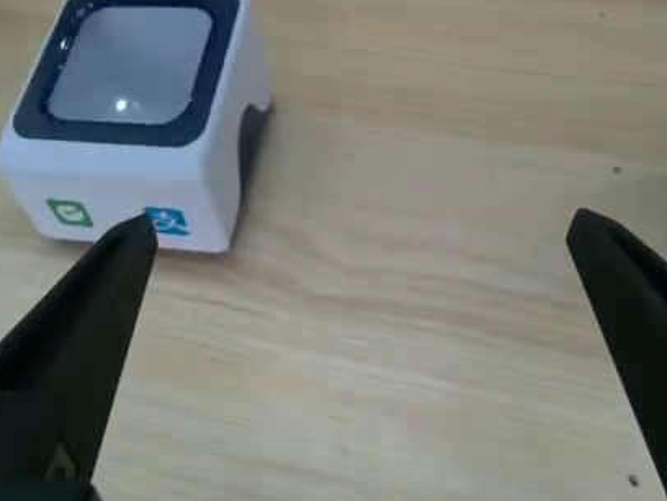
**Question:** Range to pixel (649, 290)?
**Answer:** around 9.5cm

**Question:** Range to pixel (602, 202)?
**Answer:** around 28.1cm

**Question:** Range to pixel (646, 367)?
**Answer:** around 9.3cm

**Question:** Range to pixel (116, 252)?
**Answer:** around 10.5cm

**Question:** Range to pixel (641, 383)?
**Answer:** around 9.5cm

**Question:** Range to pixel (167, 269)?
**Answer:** around 27.2cm

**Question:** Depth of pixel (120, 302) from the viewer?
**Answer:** around 10.0cm

